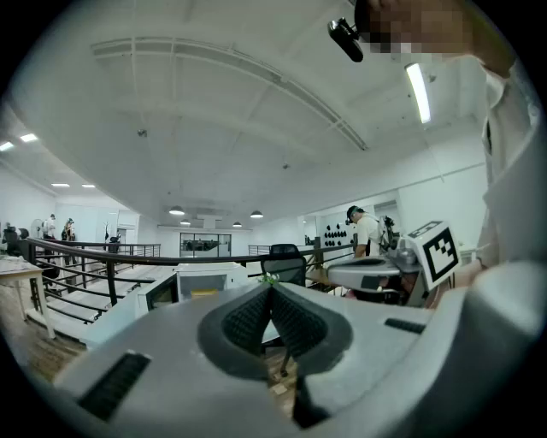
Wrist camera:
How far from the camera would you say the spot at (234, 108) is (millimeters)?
1918 millimeters
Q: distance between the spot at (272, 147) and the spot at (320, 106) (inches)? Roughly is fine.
63 inches
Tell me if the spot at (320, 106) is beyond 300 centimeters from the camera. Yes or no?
no
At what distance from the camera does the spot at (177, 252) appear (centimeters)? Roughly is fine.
578 centimeters
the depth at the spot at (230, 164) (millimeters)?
3697 millimeters
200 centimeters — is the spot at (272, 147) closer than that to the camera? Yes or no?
no
